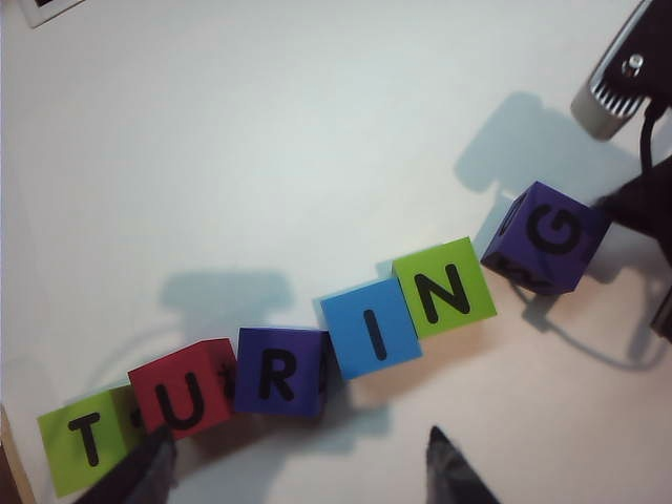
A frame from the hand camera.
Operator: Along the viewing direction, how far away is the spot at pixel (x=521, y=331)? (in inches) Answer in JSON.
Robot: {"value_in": 12.9}
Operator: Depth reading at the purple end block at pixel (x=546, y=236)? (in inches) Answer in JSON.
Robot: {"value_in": 11.2}
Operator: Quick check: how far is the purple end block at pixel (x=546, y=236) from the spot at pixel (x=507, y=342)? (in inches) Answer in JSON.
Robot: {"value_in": 3.3}
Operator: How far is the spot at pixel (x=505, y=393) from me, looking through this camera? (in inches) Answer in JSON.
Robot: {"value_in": 12.7}
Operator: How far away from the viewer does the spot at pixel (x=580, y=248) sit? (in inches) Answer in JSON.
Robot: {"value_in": 11.1}
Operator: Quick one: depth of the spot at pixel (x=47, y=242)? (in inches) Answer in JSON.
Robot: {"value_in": 14.6}
